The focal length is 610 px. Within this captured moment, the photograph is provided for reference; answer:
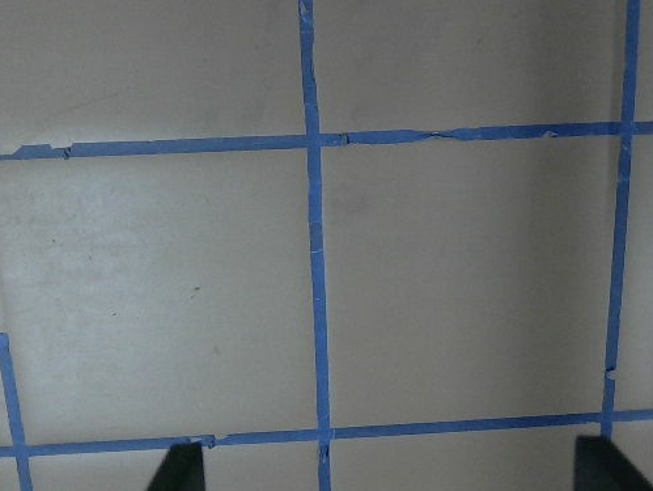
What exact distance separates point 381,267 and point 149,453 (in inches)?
9.60

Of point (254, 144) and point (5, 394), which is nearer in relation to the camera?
point (254, 144)

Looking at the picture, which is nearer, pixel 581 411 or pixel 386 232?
pixel 386 232

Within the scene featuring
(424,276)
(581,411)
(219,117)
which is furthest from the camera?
(581,411)

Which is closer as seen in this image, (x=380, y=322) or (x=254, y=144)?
(x=254, y=144)

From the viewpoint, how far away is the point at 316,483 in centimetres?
51.6

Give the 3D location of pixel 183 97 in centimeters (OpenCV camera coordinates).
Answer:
(-10.3, -10.7, 44.1)

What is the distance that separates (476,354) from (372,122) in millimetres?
205

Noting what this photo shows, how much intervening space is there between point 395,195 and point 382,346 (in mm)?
122

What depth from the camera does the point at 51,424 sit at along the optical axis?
1.630 ft

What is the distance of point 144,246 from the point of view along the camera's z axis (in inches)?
18.33

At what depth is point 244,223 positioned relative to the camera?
18.24 inches

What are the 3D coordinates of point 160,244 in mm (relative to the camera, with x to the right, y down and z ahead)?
(-126, -1, 465)

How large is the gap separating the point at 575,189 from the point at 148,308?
34.2 cm

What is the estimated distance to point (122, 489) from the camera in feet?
1.679

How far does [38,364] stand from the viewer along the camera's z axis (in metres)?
0.485

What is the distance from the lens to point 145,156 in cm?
45.0

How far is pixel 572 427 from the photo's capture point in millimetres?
511

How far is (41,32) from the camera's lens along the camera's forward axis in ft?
1.403

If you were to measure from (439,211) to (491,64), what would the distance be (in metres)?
0.114

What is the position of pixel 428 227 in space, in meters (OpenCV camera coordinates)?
(0.079, -0.014, 0.468)

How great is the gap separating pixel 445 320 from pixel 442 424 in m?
0.092

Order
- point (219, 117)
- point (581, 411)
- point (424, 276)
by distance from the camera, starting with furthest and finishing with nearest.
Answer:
point (581, 411)
point (424, 276)
point (219, 117)
